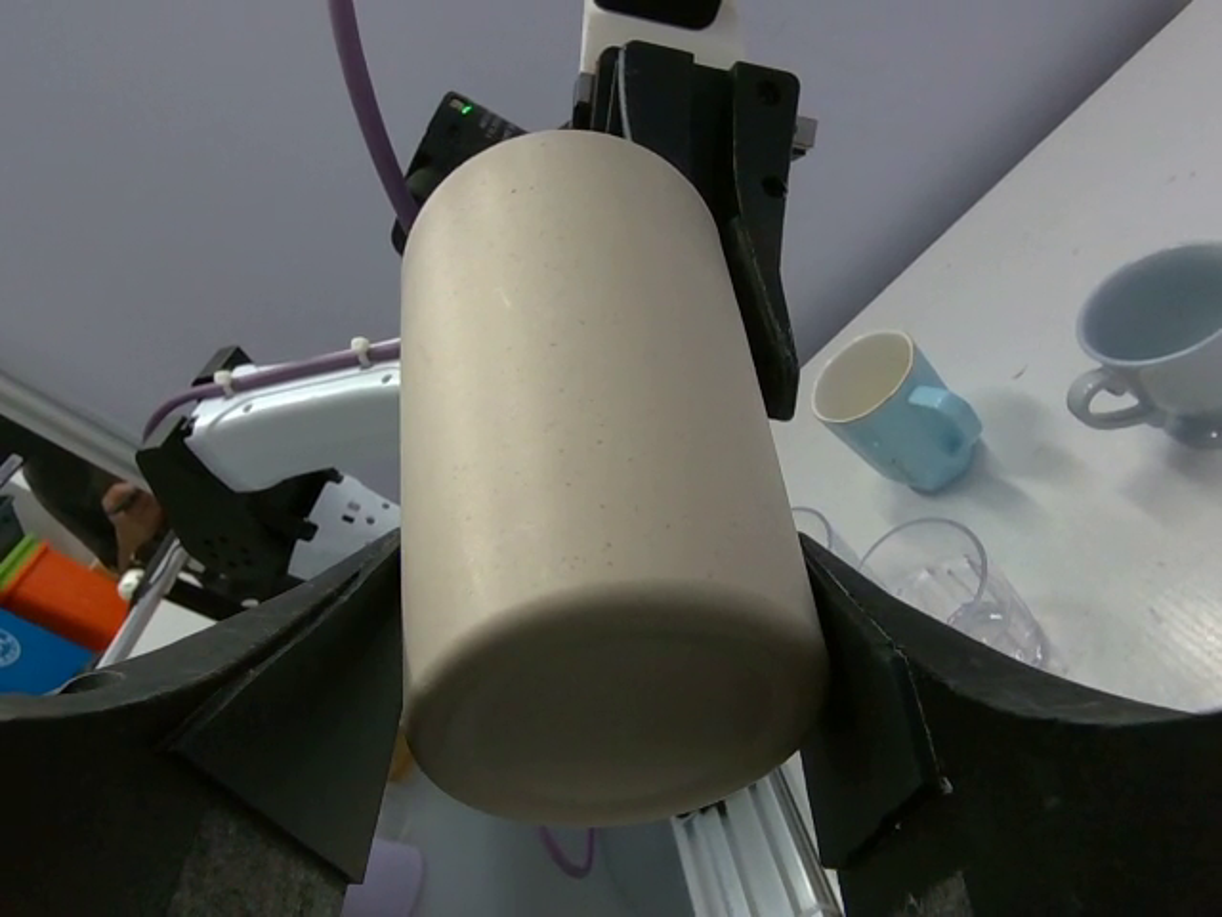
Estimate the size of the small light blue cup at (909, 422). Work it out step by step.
True size ≈ 12.6 cm
Edge pixels: (840, 353), (962, 475)
Size in the image = √((962 - 840)² + (475 - 353)²) = 173 px
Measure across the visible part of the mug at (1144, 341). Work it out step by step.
True size ≈ 9.6 cm
Edge pixels: (1144, 258), (1144, 423)
Size in the image = 423 - 258 = 165 px
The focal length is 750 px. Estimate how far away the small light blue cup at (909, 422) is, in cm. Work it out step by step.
Distance = focal length · true size / size in the image = 750 · 12.6 / 173 = 54.6 cm
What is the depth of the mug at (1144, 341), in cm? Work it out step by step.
Distance = focal length · true size / size in the image = 750 · 9.6 / 165 = 43.6 cm
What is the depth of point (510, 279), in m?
0.134
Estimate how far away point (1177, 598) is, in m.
0.406
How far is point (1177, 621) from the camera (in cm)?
39.9
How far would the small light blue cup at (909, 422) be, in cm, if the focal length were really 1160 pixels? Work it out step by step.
Distance = focal length · true size / size in the image = 1160 · 12.6 / 173 = 84.5 cm
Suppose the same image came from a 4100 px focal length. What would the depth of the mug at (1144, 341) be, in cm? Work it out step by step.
Distance = focal length · true size / size in the image = 4100 · 9.6 / 165 = 238.5 cm
